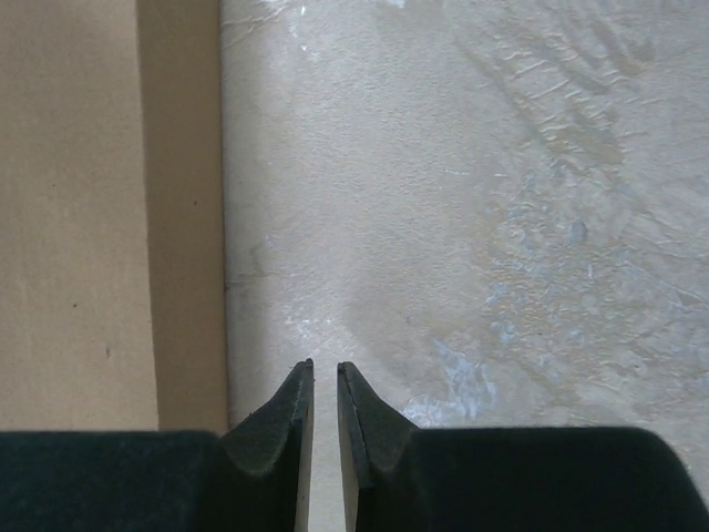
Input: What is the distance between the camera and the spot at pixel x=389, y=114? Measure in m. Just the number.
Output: 0.164
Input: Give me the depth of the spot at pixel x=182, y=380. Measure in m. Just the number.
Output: 0.152
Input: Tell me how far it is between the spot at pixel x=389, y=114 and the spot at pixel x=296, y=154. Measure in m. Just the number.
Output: 0.035
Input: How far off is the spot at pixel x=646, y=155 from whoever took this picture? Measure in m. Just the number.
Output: 0.152
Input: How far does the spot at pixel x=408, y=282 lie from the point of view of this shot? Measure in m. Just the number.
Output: 0.173
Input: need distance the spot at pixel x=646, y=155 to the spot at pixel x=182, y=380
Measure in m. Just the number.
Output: 0.162
